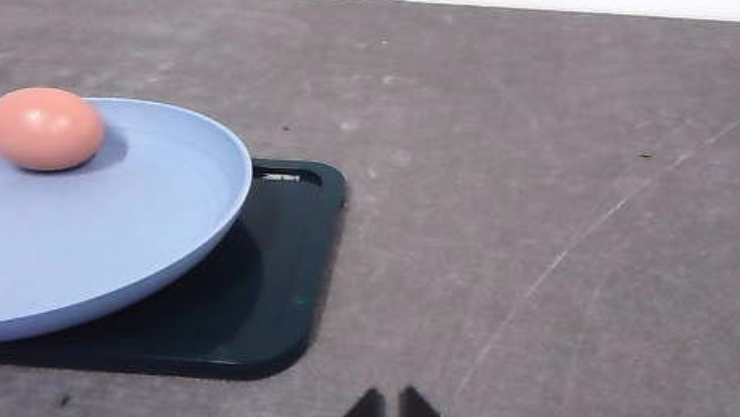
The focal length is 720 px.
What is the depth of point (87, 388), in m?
0.28
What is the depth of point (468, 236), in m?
0.37
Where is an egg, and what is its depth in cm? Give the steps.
Pixel: (42, 129)
Opposite edges: (44, 87), (44, 170)
Apparent span = 170 − 87 = 83 px
Real span ≈ 4.4 cm
Depth = focal length × real span / apparent span = 720 × 4.4 / 83 = 38.2 cm
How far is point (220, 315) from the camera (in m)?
0.31
